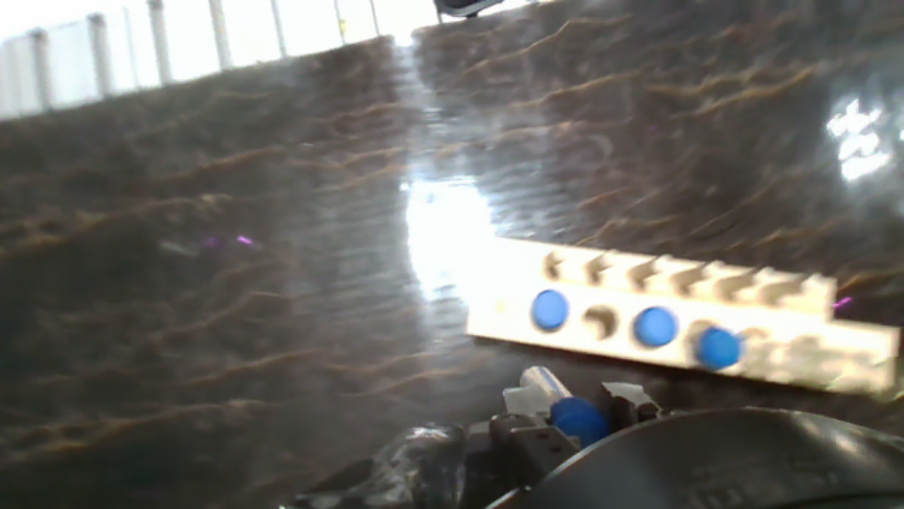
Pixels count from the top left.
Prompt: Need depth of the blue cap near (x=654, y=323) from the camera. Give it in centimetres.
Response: approximately 33.2 cm

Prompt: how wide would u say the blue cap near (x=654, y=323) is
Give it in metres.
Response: approximately 0.022 m

